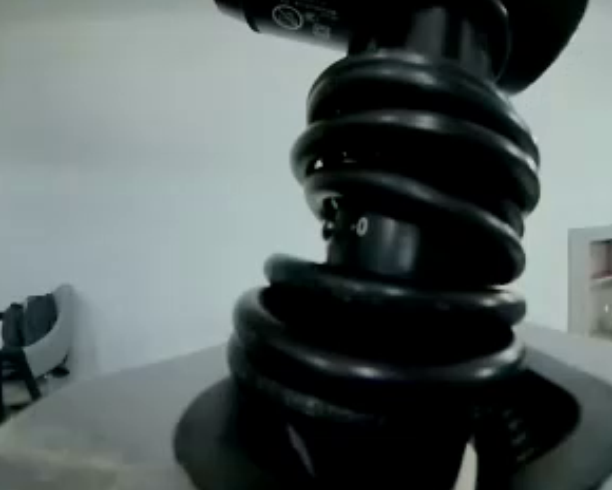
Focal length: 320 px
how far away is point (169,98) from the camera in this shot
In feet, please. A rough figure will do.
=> 4 feet
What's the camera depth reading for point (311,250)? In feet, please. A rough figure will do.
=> 4 feet
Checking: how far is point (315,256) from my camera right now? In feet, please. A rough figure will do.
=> 4 feet
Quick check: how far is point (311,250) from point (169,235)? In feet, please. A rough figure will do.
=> 2 feet
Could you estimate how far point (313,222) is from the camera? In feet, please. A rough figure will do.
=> 4 feet
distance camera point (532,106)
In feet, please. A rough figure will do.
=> 4 feet
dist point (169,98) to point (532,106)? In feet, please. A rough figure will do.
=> 6 feet
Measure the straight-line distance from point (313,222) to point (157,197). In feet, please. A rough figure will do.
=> 2 feet
